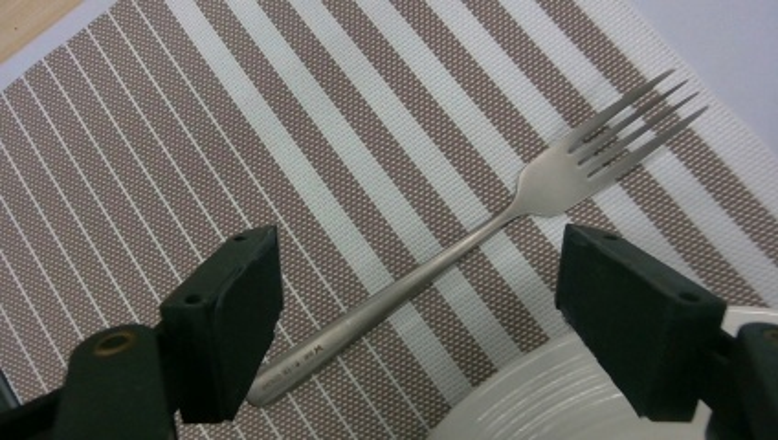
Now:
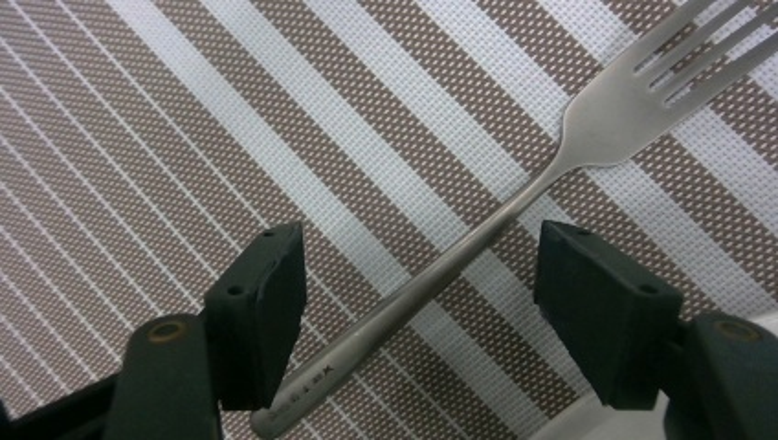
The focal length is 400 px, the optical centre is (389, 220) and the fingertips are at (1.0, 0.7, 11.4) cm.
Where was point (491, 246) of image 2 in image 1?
[458, 265]
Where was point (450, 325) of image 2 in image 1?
[420, 324]
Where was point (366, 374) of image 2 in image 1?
[347, 358]
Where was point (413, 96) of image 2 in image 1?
[414, 148]
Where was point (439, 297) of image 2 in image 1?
[414, 301]
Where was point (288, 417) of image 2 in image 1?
[279, 387]
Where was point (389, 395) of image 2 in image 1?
[364, 378]
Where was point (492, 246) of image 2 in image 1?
[459, 265]
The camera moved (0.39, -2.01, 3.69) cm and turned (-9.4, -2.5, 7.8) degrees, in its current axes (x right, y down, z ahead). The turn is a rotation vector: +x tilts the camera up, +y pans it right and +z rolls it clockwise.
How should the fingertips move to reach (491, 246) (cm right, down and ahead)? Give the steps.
In image 1: (458, 265)
Lens distortion: small
With the camera's turn undone = (458, 265) rotated by (9.4, 2.5, -7.8) degrees = (477, 188)
Shift in y = 188 - 246 = -58 px
Pixels from centre = 188 - 220 = -32 px
Depth = (focal length * move down - pixels from centre * move ahead) / shift = (400 * (-2.01) - (-32) * 3.69) / (-58) = (-804 - (-118.08)) / (-58) = -685.92 / (-58) = 11.8 cm
Right of the camera = (x - centre x) * depth / focal length = (491 - 389) * 11.8 / 400 = 3.0 cm
Down from the camera = (y - centre y) * depth / focal length = (246 - 220) * 11.8 / 400 = 0.8 cm
From the fingertips = (right, down, depth) - fingertips = (3.0, 0.8, 11.8) - (1.0, 0.7, 11.4) = (2.0, 0.1, 0.4) cm
Between the fingers? maybe
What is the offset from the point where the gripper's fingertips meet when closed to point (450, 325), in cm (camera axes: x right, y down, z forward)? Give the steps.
In image 1: (420, 324)
Lens distortion: small
With the camera's turn undone = (420, 324) rotated by (9.4, 2.5, -7.8) degrees = (446, 251)
Shift in y = 251 - 325 = -74 px
Pixels from centre = 251 - 220 = 31 px
Depth = (focal length * move down - pixels from centre * move ahead) / shift = (400 * (-2.01) - 31 * 3.69) / (-74) = (-804 - 114.39) / (-74) = -918.39 / (-74) = 12.4 cm
Right of the camera = (x - centre x) * depth / focal length = (450 - 389) * 12.4 / 400 = 1.9 cm
Down from the camera = (y - centre y) * depth / focal length = (325 - 220) * 12.4 / 400 = 3.3 cm
From the fingertips = (right, down, depth) - fingertips = (1.9, 3.3, 12.4) - (1.0, 0.7, 11.4) = (0.9, 2.6, 1.0) cm
Between the fingers? no
